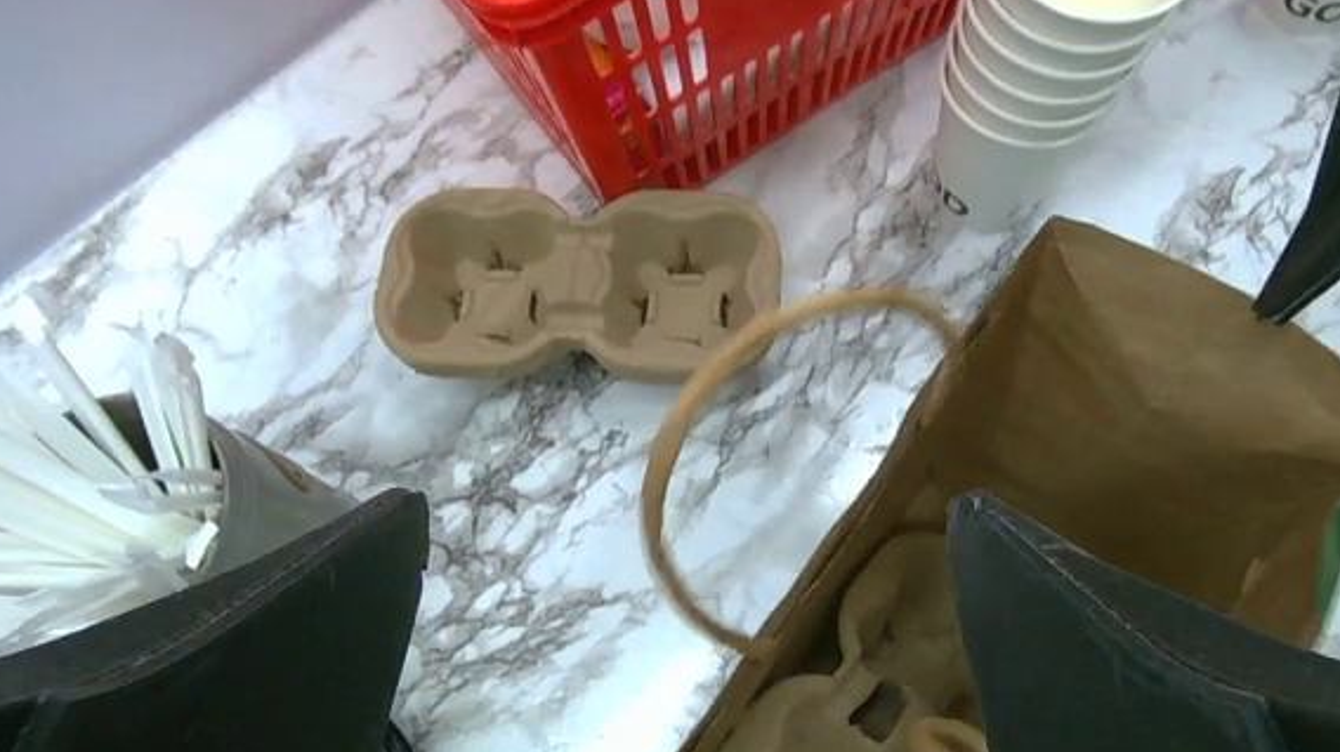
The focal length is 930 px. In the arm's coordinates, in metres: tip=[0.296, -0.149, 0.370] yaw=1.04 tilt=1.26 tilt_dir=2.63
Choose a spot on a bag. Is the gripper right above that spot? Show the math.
Bag: pixel (1180, 437)
Where the gripper would land: (751, 688)
Gap right in the picture ≈ 0.138 m
Gap up in the picture ≈ 0.055 m
Picture right, in the arm's axes = (cos(yaw), sin(yaw)) = (cos(1.04), sin(1.04)) = (0.506, 0.862)
Picture up, in the arm's axes = (-sin(yaw), cos(yaw)) = (-0.862, 0.506)
Move = gap right × picture right + gap up × picture up = 0.138 × (0.506, 0.862) + 0.055 × (-0.862, 0.506) = (0.022, 0.147) m
Goal = tip + move = (0.296, -0.149) + (0.022, 0.147) = (0.318, -0.002) m
Length of the move = √(0.022² + 0.147²) = 0.149 m
Lined up (within 0.02 m)? 0.149 ≥ 0.02, so no
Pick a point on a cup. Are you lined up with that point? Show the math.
Cup: pixel (992, 173)
Where the gripper would land: (751, 688)
Gap right in the picture ≈ 0.131 m
Gap up in the picture ≈ 0.249 m
Picture right, in the arm's axes = (cos(yaw), sin(yaw)) = (cos(1.04), sin(1.04)) = (0.506, 0.862)
Picture up, in the arm's axes = (-sin(yaw), cos(yaw)) = (-0.862, 0.506)
Move = gap right × picture right + gap up × picture up = 0.131 × (0.506, 0.862) + 0.249 × (-0.862, 0.506) = (-0.148, 0.239) m
Goal = tip + move = (0.296, -0.149) + (-0.148, 0.239) = (0.148, 0.090) m
Length of the move = √((-0.148)² + 0.239²) = 0.281 m
Lined up (within 0.02 m)? 0.281 ≥ 0.02, so no
